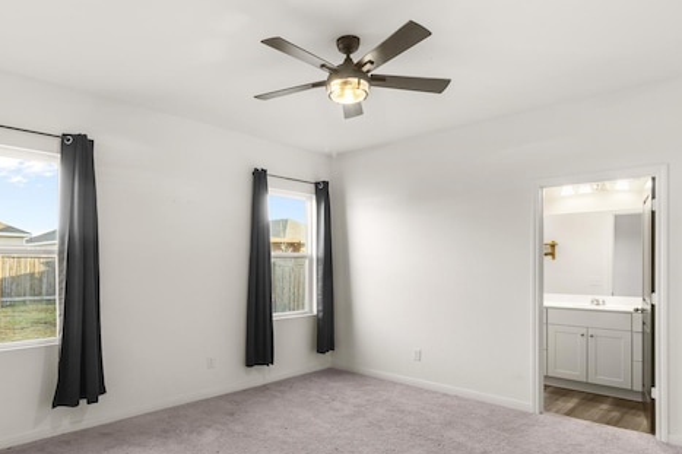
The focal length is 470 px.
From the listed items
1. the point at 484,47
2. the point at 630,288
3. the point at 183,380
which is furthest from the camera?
the point at 630,288

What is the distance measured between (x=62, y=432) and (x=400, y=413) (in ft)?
8.78

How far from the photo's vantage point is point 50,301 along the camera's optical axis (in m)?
3.32

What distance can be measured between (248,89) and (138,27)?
3.48 feet

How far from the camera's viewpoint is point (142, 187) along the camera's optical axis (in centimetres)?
387

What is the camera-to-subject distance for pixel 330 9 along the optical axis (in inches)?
100

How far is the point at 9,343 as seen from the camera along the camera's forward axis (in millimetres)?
3050

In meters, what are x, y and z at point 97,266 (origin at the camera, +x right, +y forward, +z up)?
(-1.83, 3.37, -0.29)

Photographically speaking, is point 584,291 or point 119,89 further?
point 584,291

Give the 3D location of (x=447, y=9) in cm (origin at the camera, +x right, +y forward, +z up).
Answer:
(54, 263, 112)

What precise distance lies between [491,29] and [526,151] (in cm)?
173

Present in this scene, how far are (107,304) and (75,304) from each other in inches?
13.6

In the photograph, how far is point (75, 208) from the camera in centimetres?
330

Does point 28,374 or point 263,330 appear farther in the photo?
point 263,330

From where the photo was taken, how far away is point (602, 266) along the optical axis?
5.50m

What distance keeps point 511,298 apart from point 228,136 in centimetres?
303

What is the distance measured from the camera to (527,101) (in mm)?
4085

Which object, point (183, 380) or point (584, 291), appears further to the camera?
point (584, 291)

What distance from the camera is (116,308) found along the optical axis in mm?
3621

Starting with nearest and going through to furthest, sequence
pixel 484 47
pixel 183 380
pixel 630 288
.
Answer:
pixel 484 47 < pixel 183 380 < pixel 630 288

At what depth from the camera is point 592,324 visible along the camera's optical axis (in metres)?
4.98

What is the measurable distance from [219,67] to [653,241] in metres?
3.40

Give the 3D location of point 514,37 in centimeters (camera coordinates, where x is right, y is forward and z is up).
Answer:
(99, 296, 109)
